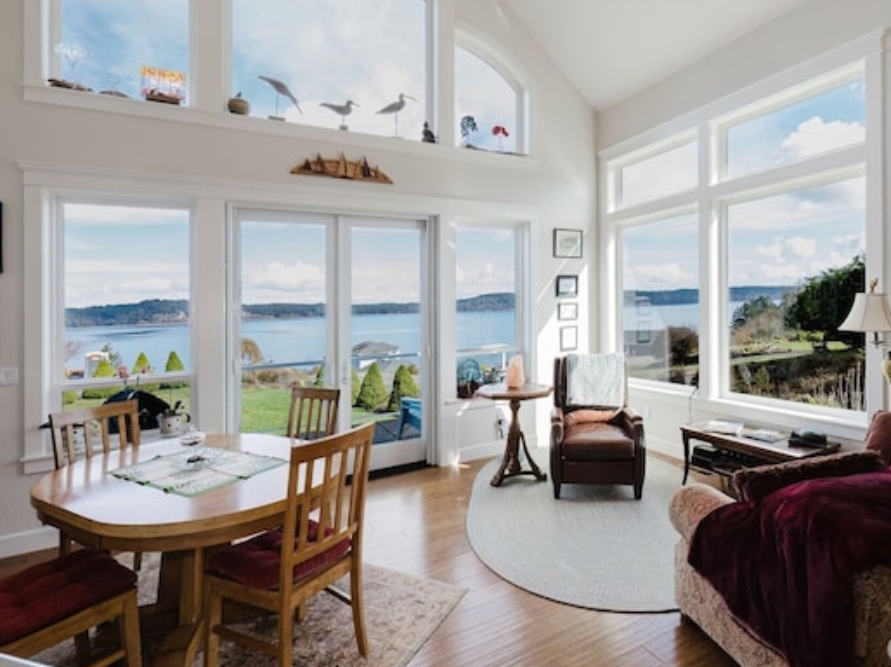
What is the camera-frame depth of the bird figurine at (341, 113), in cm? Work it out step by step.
Edges: (319, 106), (358, 106)
Real size across the view ≈ 32.1 cm
Size in the image = 358 - 319 = 39 px
Focal length ≈ 520 px
Depth = focal length × real size / size in the image = 520 × 32.1 / 39 = 428.0 cm
